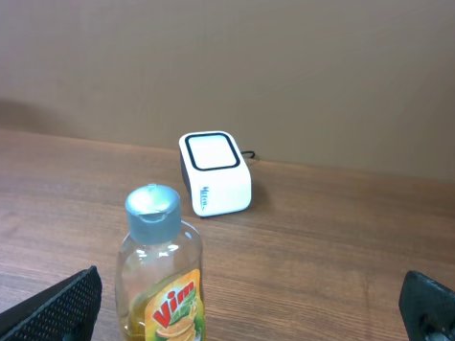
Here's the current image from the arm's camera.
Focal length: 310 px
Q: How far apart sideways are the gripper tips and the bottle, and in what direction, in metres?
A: left: 0.06
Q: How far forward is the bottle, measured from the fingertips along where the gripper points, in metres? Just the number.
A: 0.07
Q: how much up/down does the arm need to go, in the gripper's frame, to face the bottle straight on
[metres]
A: down: 0.07
